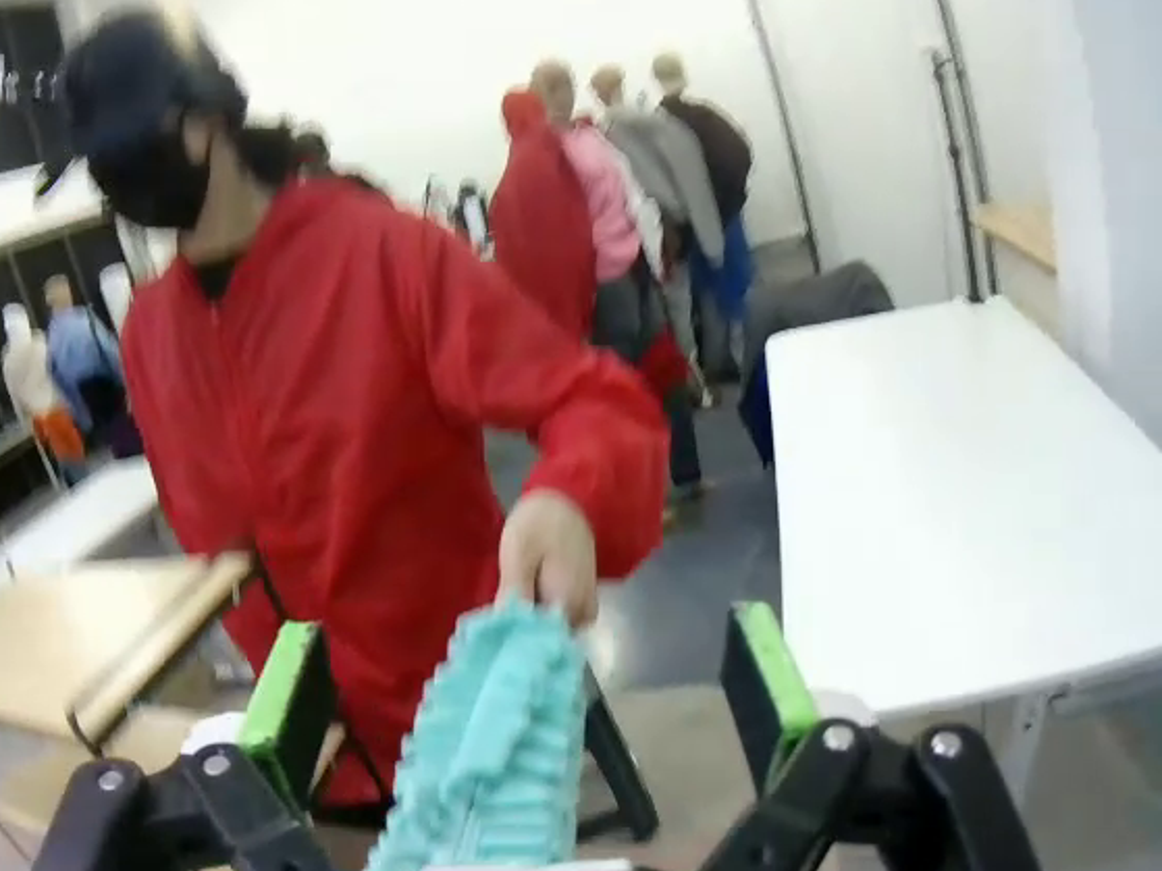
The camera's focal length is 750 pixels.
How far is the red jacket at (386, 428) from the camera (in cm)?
78.1
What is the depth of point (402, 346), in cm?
71.6
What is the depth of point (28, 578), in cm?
66.4
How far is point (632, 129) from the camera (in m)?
2.890
